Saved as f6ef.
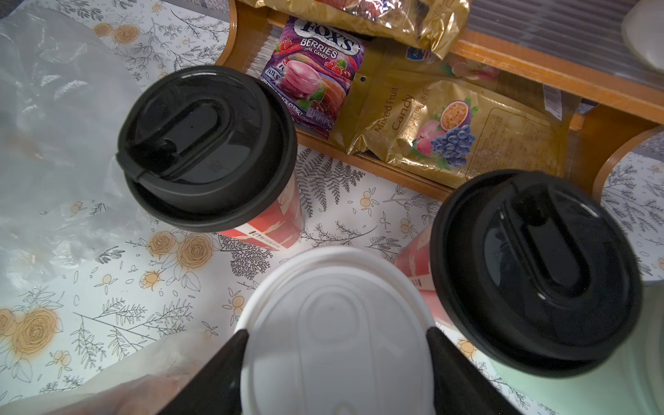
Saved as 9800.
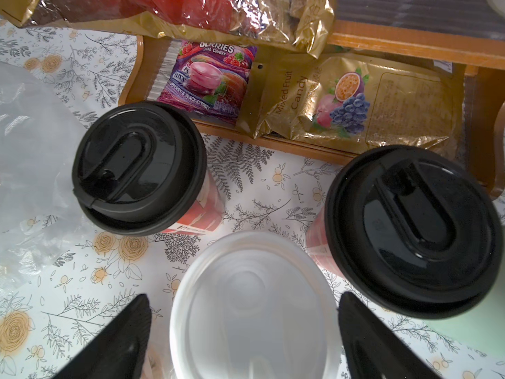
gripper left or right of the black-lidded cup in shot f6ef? Right
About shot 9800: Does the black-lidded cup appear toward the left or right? Right
